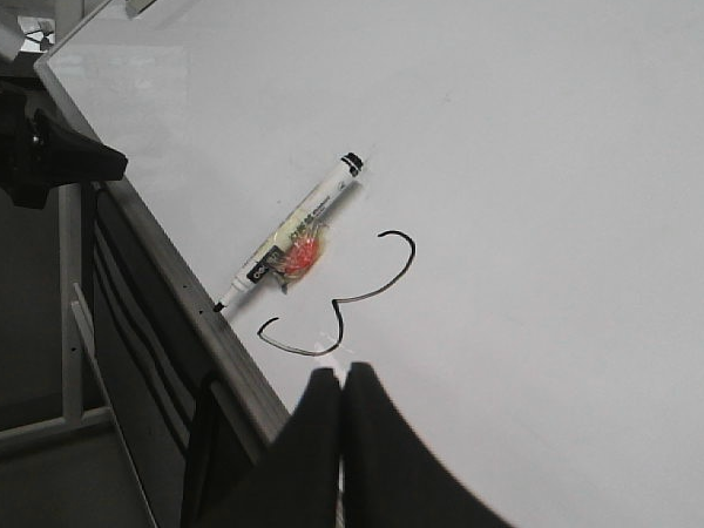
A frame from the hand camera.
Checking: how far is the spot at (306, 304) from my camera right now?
Depth: 36.1 cm.
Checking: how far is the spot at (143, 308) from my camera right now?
Depth: 51.6 cm.
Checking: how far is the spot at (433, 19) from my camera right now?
Depth: 44.9 cm.
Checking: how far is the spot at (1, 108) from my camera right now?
Depth: 39.0 cm.
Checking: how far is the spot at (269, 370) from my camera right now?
Depth: 34.9 cm.
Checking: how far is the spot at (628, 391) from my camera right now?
Depth: 25.2 cm.
